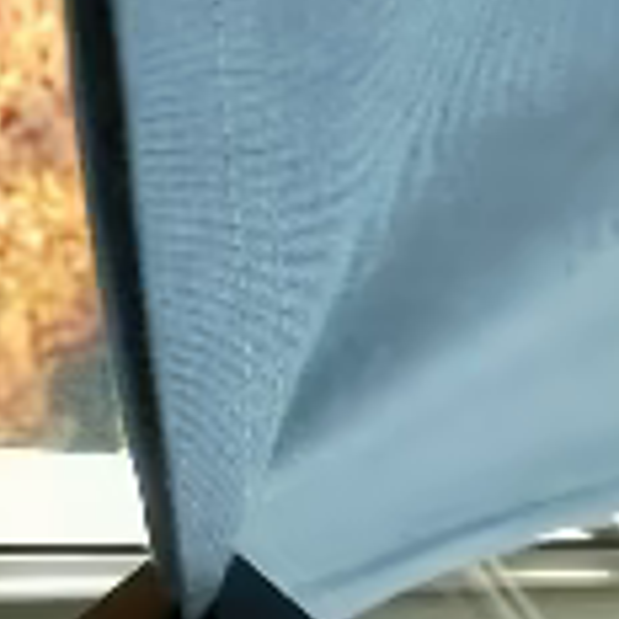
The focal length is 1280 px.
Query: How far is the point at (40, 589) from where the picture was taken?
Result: Estimated at 26.8 centimetres.
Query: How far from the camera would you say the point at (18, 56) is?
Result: Somewhere near 20.0 centimetres.
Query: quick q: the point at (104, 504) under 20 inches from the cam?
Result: yes
